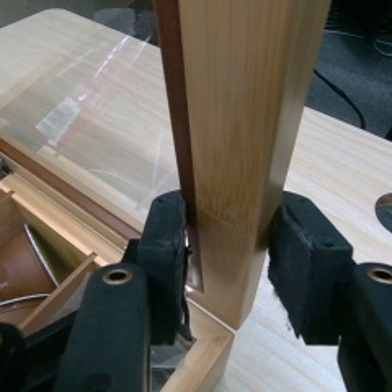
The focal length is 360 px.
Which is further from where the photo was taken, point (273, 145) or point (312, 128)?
point (312, 128)

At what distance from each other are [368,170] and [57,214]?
27.0 cm

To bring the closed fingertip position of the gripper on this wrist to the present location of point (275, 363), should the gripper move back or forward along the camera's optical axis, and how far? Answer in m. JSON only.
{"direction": "forward", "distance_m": 0.107}

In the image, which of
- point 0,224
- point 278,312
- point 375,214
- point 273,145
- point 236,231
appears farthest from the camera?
point 375,214

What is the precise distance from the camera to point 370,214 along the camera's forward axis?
0.960 ft

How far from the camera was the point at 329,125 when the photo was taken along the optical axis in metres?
0.36

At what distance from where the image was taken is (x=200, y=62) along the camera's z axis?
0.213ft

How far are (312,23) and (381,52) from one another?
6.375ft

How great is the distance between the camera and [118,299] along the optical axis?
6.2cm

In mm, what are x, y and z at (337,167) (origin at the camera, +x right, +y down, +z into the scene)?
(130, -26, 327)

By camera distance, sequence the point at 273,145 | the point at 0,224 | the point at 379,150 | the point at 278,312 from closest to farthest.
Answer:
the point at 273,145
the point at 0,224
the point at 278,312
the point at 379,150

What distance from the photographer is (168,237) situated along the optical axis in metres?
0.08

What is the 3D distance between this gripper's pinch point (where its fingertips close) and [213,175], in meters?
0.03

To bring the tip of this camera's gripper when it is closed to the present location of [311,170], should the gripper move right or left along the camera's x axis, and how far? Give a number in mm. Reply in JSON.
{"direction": "right", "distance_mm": 96}

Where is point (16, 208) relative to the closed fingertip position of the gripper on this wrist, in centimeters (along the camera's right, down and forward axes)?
(-11.5, 0.1, 9.7)

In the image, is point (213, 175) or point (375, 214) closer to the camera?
point (213, 175)

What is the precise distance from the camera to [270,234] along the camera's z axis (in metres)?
0.10

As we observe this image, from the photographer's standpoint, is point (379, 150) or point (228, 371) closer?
point (228, 371)

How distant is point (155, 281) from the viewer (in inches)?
2.89

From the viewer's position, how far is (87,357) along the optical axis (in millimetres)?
50

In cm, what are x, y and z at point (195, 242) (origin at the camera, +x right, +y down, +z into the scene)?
(0.0, 1.4, 10.9)

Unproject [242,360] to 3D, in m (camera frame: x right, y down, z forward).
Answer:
(0.029, 0.102, 0.220)

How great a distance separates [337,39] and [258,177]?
6.429 feet

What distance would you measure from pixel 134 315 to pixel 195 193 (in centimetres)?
3.8

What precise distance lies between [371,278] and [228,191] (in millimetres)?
35

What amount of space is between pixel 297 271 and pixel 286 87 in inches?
1.60

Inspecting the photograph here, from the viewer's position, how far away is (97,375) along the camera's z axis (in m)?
0.05
